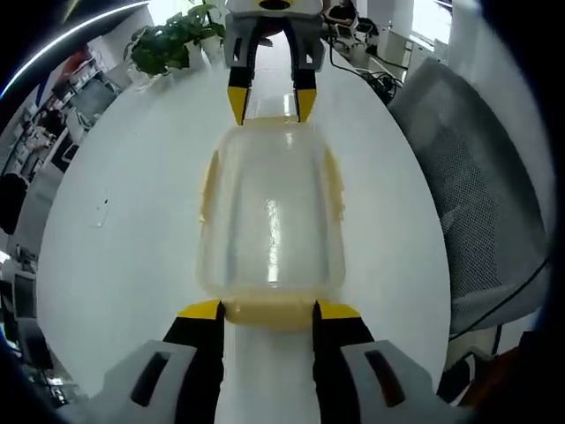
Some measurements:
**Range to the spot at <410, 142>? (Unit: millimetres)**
about 276 millimetres

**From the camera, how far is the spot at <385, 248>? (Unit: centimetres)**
about 19.2 centimetres

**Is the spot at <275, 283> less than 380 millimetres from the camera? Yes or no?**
yes

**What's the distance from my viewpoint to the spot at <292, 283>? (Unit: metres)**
about 0.174 metres

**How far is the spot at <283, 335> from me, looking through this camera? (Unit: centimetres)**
about 16.5 centimetres

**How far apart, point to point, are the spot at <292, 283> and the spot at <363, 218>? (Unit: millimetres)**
about 114 millimetres

